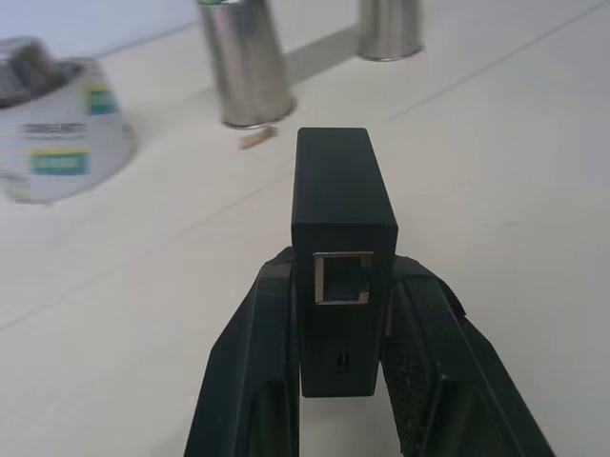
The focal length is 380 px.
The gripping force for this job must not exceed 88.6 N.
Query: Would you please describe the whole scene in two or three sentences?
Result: Two dark gripper fingers hold a small black block with a square metal-rimmed opening in its front. Behind it is a pale, off-white surface with faint lines across it. Blurry in the background are two shiny metal cylinders near the top and a white rounded object with green and yellow markings at the upper left.
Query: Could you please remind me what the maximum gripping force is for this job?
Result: The maximum gripping force is 88.6 N.
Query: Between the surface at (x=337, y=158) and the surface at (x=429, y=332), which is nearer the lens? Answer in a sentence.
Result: I'd say the surface at (x=429, y=332).
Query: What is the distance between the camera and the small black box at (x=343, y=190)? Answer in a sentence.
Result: The camera is 3.0 inches from the small black box at (x=343, y=190).
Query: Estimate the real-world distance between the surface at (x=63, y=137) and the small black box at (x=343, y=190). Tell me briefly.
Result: Looks like 9.7 inches.
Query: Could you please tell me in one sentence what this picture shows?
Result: A dark gripper holds a small black block-shaped object with a square metal-rimmed opening above a pale surface.
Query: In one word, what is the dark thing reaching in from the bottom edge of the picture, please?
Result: Gripper
